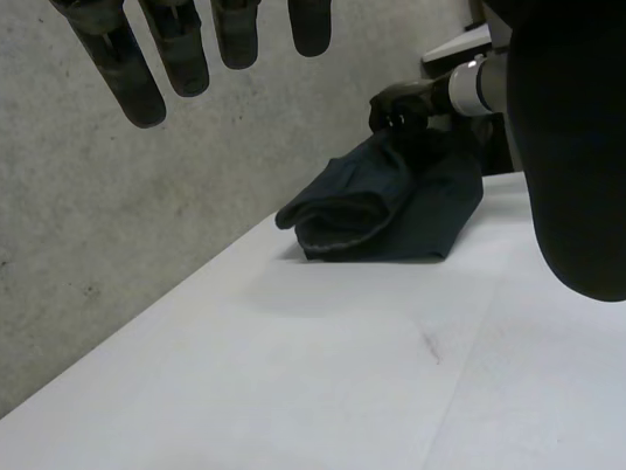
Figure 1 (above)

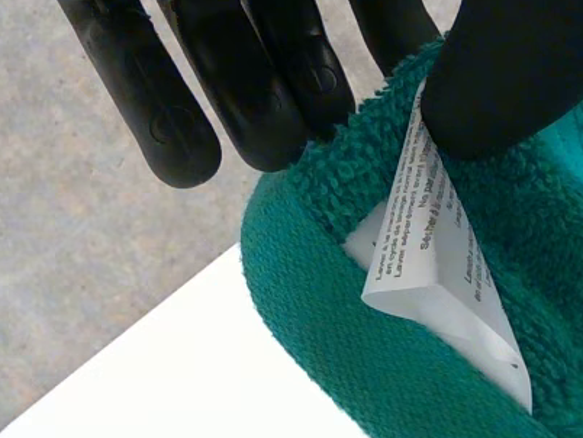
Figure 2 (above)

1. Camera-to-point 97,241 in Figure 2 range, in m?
approx. 0.634 m
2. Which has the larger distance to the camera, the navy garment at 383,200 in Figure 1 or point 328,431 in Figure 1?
the navy garment at 383,200 in Figure 1
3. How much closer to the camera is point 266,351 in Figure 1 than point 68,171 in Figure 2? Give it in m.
0.115 m
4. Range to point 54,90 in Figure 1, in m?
approx. 0.658 m
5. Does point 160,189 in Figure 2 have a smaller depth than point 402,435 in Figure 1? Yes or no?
no
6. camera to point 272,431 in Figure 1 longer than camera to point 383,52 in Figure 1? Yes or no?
no
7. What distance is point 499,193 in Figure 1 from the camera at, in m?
approx. 0.658 m
